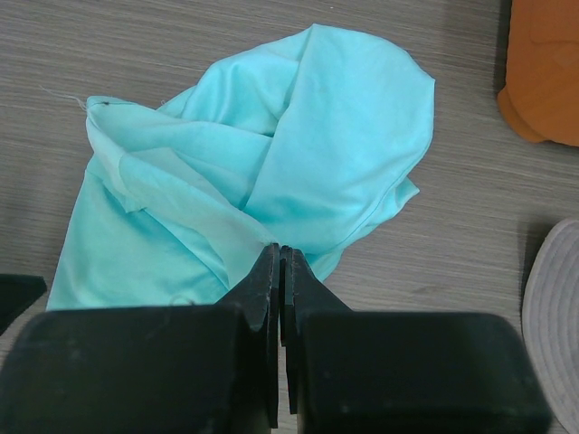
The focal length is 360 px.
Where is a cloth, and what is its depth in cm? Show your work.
Position in the image: (292, 146)
Endpoints: (76, 203), (431, 128)
Size in pixels = √((431 - 76)² + (203 - 128)²) = 363 px
Actual size ≈ 32.2 cm
Depth = focal length · actual size / size in pixels = 360 · 32.2 / 363 = 31.9 cm
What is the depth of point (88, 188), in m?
0.323
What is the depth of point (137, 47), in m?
0.352
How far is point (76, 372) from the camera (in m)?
0.031
